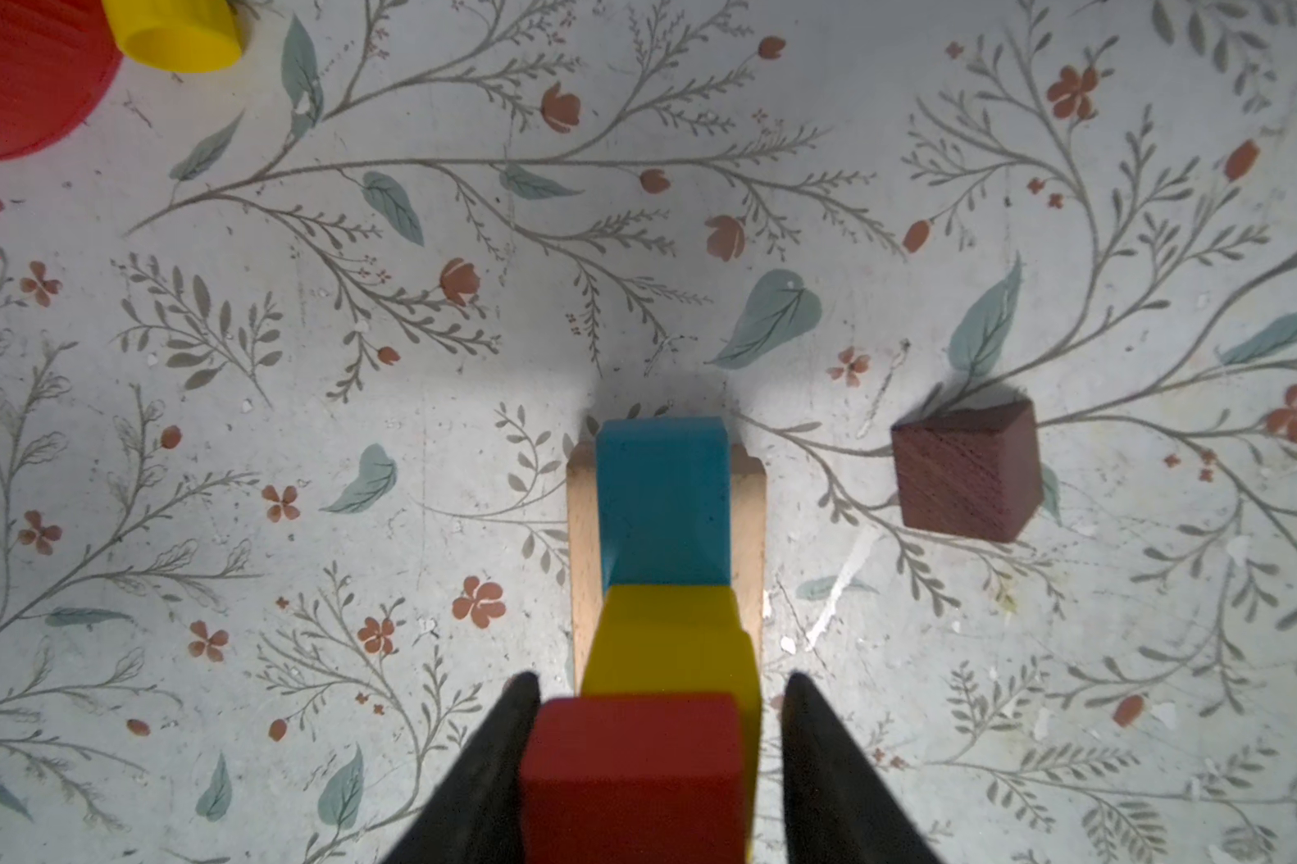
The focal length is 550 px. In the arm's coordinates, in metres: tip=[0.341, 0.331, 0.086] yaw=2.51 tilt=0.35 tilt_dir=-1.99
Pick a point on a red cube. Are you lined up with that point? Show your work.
Red cube: at (636, 787)
Going straight down, the gripper lands at: (657, 704)
Offset right in the picture ≈ -0.001 m
Offset up in the picture ≈ 0.007 m, ignoring height (the point only appears below the landing spot because of the viewpoint)
Picture right, in the arm's axes = (cos(yaw), sin(yaw)) = (cos(2.51), sin(2.51)) = (-0.807, 0.590)
Picture up, in the arm's axes = (-sin(yaw), cos(yaw)) = (-0.590, -0.807)
Move = offset right × picture right + offset up × picture up = -0.001 × (-0.807, 0.590) + 0.007 × (-0.590, -0.807) = (-0.003, -0.006) m
Target = tip + move = (0.341, 0.331) + (-0.003, -0.006) = (0.338, 0.325) m
Distance to move = √((-0.003)² + (-0.006)²) = 0.007 m
Lined up (within 0.02 m)? 0.007 < 0.02, so yes
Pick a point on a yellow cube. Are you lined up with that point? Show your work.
Yellow cube: at (671, 633)
Going straight down, the gripper lands at: (657, 704)
Offset right in the picture ≈ 0.002 m
Offset up in the picture ≈ 0.006 m
Picture right, in the arm's axes = (cos(yaw), sin(yaw)) = (cos(2.51), sin(2.51)) = (-0.807, 0.590)
Picture up, in the arm's axes = (-sin(yaw), cos(yaw)) = (-0.590, -0.807)
Move = offset right × picture right + offset up × picture up = 0.002 × (-0.807, 0.590) + 0.006 × (-0.590, -0.807) = (-0.005, -0.004) m
Target = tip + move = (0.341, 0.331) + (-0.005, -0.004) = (0.336, 0.327) m
Distance to move = √((-0.005)² + (-0.004)²) = 0.006 m
Lined up (within 0.02 m)? 0.006 < 0.02, so yes
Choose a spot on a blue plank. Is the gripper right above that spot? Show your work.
Blue plank: at (663, 506)
Going straight down, the gripper lands at: (657, 704)
Offset right in the picture ≈ -0.001 m
Offset up in the picture ≈ 0.023 m
Picture right, in the arm's axes = (cos(yaw), sin(yaw)) = (cos(2.51), sin(2.51)) = (-0.807, 0.590)
Picture up, in the arm's axes = (-sin(yaw), cos(yaw)) = (-0.590, -0.807)
Move = offset right × picture right + offset up × picture up = -0.001 × (-0.807, 0.590) + 0.023 × (-0.590, -0.807) = (-0.013, -0.019) m
Target = tip + move = (0.341, 0.331) + (-0.013, -0.019) = (0.328, 0.312) m
Distance to move = √((-0.013)² + (-0.019)²) = 0.023 m
Lined up (within 0.02 m)? 0.023 ≥ 0.02, so no
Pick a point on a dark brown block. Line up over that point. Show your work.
Dark brown block: at (964, 471)
Going straight down, the gripper lands at: (657, 704)
Offset right in the picture ≈ 0.077 m
Offset up in the picture ≈ 0.023 m
Picture right, in the arm's axes = (cos(yaw), sin(yaw)) = (cos(2.51), sin(2.51)) = (-0.807, 0.590)
Picture up, in the arm's axes = (-sin(yaw), cos(yaw)) = (-0.590, -0.807)
Move = offset right × picture right + offset up × picture up = 0.077 × (-0.807, 0.590) + 0.023 × (-0.590, -0.807) = (-0.076, 0.027) m
Target = tip + move = (0.341, 0.331) + (-0.076, 0.027) = (0.265, 0.358) m
Distance to move = √((-0.076)² + 0.027²) = 0.081 m
Lined up before the move (within 0.02 m)? 0.081 ≥ 0.02, so no
